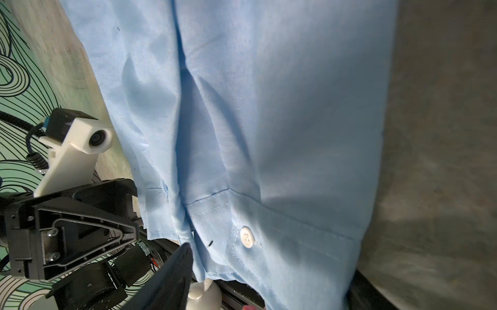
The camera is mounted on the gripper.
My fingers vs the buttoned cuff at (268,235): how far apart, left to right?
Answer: Right 0.8 cm
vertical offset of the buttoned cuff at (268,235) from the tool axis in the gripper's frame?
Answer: Up 0.9 cm
